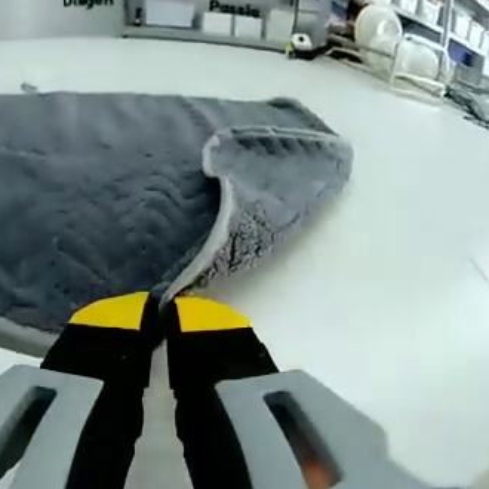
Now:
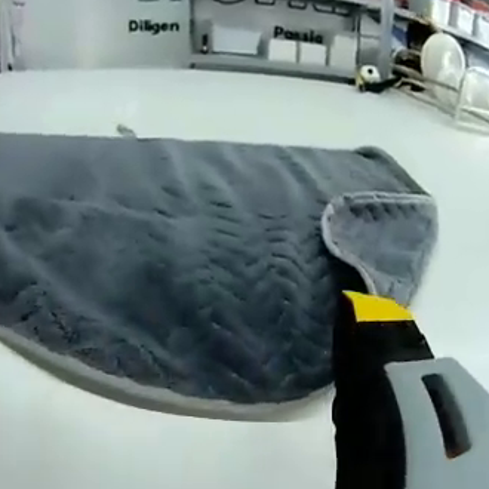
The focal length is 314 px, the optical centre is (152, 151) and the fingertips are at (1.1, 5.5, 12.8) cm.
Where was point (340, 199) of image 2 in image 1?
[227, 131]
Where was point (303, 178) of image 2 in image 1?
[199, 123]
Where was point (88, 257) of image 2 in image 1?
out of view
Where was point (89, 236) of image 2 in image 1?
out of view
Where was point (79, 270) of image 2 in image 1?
out of view
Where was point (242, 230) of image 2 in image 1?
[119, 167]
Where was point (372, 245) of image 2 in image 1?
[263, 177]
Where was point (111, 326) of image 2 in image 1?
out of view
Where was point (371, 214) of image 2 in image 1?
[265, 147]
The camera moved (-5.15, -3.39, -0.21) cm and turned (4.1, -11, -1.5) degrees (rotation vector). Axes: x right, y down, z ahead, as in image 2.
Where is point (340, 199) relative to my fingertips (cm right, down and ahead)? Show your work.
In image 1: (227, 131)
Lens distortion: too large to triangulate
Depth ≈ 22.6 cm
Right of the camera ≈ 15.7 cm
Down from the camera ≈ 4.0 cm
Offset = (right, down, depth) - fingertips = (15.7, 4.0, 22.6) - (1.1, 5.5, 12.8) = (14.6, -1.5, 9.8) cm
Would closing now pinch that exact spot? no
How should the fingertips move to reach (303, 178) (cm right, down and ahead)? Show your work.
In image 1: (199, 123)
Lens distortion: too large to triangulate
Depth ≈ 30.4 cm
Right of the camera ≈ 15.9 cm
Down from the camera ≈ 2.9 cm
Offset = (right, down, depth) - fingertips = (15.9, 2.9, 30.4) - (1.1, 5.5, 12.8) = (14.8, -2.6, 17.6) cm
Would closing now pinch that exact spot? no
